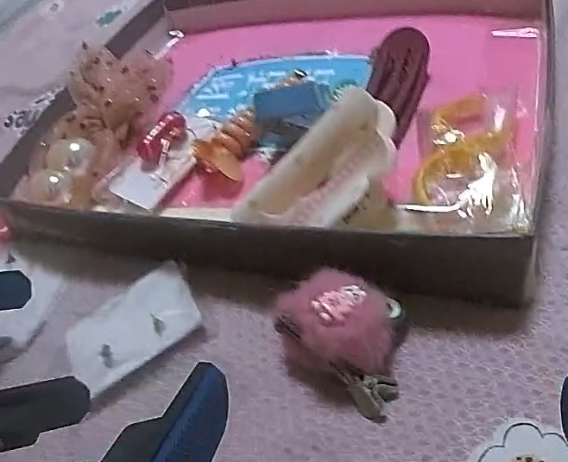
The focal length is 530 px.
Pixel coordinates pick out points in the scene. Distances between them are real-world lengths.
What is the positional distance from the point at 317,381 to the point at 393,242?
5.7 centimetres

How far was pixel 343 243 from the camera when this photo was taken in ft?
0.597

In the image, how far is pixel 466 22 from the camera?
12.15 inches

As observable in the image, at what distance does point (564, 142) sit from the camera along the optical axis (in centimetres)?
21.7

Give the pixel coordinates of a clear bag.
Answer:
[136,332]

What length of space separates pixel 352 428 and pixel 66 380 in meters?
0.099

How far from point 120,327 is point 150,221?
0.153ft

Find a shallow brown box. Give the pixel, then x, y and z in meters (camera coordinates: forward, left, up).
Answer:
(261, 237), at (0.195, 0.008, -0.002)

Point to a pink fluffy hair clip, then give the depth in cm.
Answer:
[339, 323], 16.6 cm

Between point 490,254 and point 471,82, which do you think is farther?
point 471,82

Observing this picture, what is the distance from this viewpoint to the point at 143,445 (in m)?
0.089

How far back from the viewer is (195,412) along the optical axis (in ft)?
0.333

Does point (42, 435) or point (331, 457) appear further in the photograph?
point (42, 435)

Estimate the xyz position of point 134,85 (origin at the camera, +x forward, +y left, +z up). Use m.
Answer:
(0.302, 0.092, 0.085)

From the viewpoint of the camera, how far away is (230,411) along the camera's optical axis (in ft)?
0.614

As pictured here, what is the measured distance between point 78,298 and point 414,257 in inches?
6.66

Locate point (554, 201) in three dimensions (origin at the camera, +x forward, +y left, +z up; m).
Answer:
(0.200, -0.112, 0.013)

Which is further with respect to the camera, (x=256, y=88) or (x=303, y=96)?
(x=256, y=88)

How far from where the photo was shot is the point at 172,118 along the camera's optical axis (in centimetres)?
29.4

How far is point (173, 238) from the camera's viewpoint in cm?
22.3
